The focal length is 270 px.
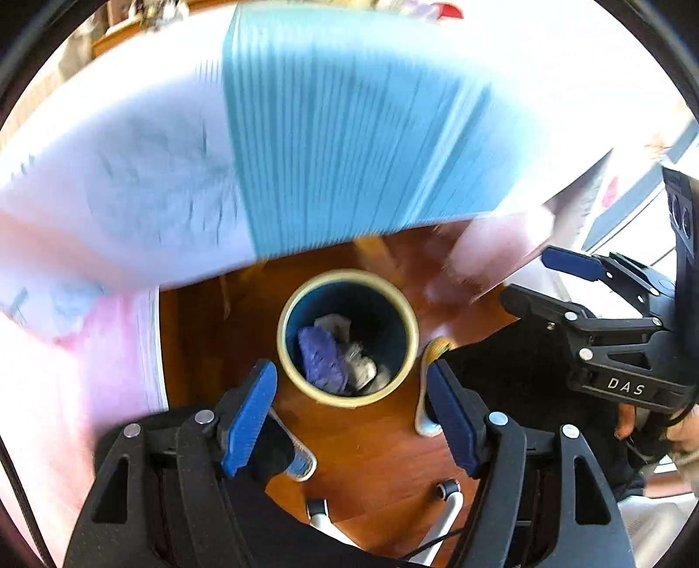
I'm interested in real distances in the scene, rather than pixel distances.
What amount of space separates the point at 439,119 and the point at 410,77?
0.035 metres

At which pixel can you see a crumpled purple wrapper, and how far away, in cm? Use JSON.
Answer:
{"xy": [323, 358], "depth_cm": 54.4}

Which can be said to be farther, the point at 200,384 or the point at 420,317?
the point at 420,317

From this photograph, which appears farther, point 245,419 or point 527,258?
point 527,258

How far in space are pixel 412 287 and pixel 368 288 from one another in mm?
332

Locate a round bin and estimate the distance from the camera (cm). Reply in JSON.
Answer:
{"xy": [347, 339], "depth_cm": 62.8}

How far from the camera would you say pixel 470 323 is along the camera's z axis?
78.1 cm

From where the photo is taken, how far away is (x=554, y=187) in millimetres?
226

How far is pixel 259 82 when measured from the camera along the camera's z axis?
0.076 meters

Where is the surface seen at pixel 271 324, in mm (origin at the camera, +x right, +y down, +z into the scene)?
(-201, 78, 687)

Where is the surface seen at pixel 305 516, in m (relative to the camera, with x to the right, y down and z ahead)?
(-0.106, 0.547, 0.491)

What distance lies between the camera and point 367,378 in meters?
0.611

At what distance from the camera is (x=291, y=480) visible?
0.528 meters

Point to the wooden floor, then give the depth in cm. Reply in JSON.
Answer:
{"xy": [371, 450], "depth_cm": 58.6}

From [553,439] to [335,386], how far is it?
49.0cm

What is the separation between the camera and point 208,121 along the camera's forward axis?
0.270ft

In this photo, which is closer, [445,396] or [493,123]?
[445,396]

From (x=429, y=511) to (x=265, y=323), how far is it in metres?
0.689

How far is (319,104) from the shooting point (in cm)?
9.5

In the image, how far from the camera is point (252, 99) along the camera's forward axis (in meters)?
0.083

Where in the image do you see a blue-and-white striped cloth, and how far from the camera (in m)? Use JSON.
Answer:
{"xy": [341, 144], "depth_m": 0.121}
